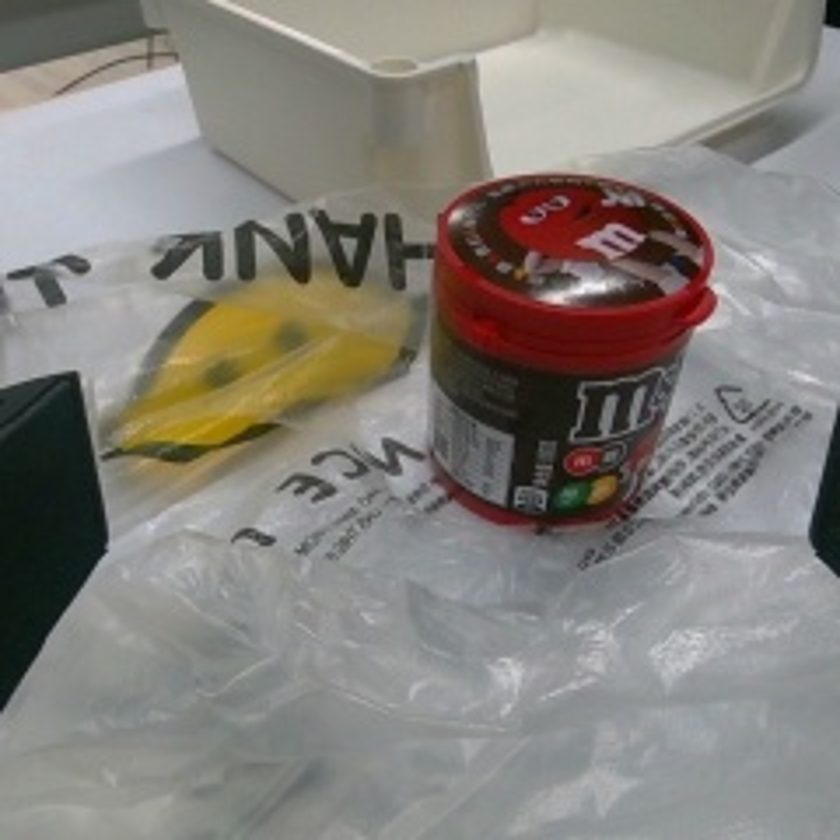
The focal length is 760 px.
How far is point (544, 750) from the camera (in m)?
0.155
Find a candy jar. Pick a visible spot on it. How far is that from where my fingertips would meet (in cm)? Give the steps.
Where the fingertips would meet: pixel (473, 433), depth ≈ 11.2 cm
Candy jar: pixel (568, 344), depth ≈ 16.4 cm
Forward = object depth - fingertip depth = 16.4 - 11.2 = 5.2 cm
Right of the fingertips ≈ 2.5 cm
Down from the fingertips ≈ -1.8 cm
Total distance = sqrt(forward^2 + right^2 + down^2) = sqrt(5.2^2 + 2.5^2 + (-1.8)^2) = 6.0 cm
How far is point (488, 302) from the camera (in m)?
0.166
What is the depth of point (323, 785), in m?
0.154
